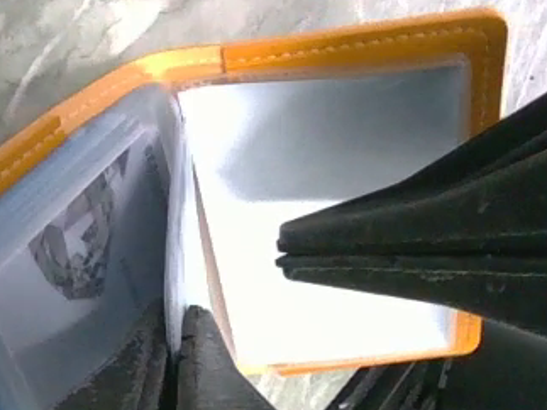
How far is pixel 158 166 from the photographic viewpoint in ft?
0.501

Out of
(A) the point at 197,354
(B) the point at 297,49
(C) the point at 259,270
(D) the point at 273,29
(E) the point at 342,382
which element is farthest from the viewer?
(E) the point at 342,382

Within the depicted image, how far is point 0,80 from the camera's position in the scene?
0.130 m

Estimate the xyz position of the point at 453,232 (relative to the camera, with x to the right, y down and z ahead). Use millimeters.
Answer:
(30, 5, 125)

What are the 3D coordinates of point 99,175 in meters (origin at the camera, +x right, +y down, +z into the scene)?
(-0.033, -0.006, 0.136)

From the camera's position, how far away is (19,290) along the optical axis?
0.119 m

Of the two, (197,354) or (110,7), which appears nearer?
(197,354)

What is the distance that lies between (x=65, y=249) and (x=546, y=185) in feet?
0.265

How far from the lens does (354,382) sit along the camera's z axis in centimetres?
32.0

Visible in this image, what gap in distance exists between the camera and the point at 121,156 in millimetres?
141

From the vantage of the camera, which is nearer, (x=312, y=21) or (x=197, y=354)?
(x=197, y=354)

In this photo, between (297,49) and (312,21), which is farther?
(312,21)

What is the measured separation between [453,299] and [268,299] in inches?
2.66

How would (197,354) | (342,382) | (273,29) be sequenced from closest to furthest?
(197,354) < (273,29) < (342,382)

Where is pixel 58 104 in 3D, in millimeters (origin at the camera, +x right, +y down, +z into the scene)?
(-42, -20, 141)

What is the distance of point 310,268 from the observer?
147mm

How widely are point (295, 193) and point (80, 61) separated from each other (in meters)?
0.056

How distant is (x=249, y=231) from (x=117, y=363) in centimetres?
7.4

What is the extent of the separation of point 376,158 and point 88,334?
0.072 m

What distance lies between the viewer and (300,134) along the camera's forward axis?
0.535 feet

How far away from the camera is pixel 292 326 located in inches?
7.51

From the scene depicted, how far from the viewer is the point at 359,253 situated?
14.1 centimetres

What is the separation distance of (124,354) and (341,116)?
75mm
